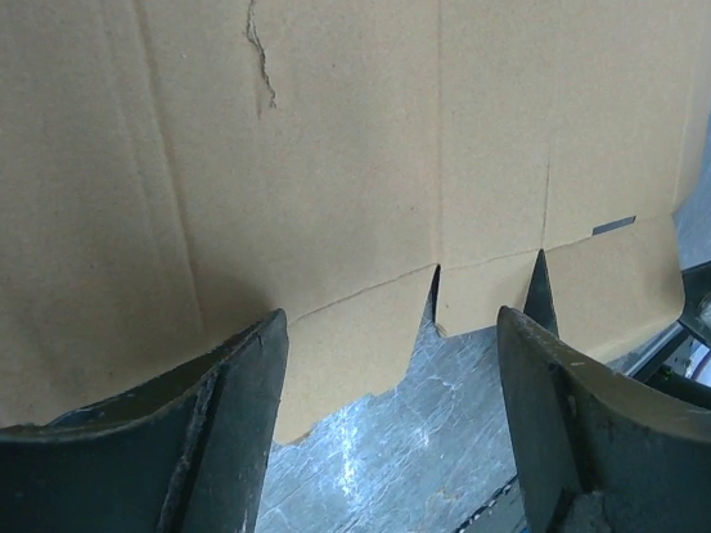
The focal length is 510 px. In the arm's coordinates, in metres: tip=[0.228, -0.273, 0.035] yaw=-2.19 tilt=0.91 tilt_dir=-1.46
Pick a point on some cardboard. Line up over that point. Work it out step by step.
Cardboard: at (228, 136)
Spot straight below the gripper: (334, 300)
Offset right in the picture ~ -0.032 m
Offset up in the picture ~ 0.055 m
Picture right, in the arm's axes = (cos(yaw), sin(yaw)) = (cos(-2.19), sin(-2.19)) = (-0.580, -0.814)
Picture up, in the arm's axes = (-sin(yaw), cos(yaw)) = (0.814, -0.580)
Move = offset right * picture right + offset up * picture up = -0.032 * (-0.580, -0.814) + 0.055 * (0.814, -0.580) = (0.063, -0.006) m
Goal = tip + move = (0.228, -0.273) + (0.063, -0.006) = (0.291, -0.279) m
Length of the move = sqrt(0.063**2 + (-0.006)**2) = 0.063 m
Already lined up (within 0.02 m)? 0.063 >= 0.02, so no
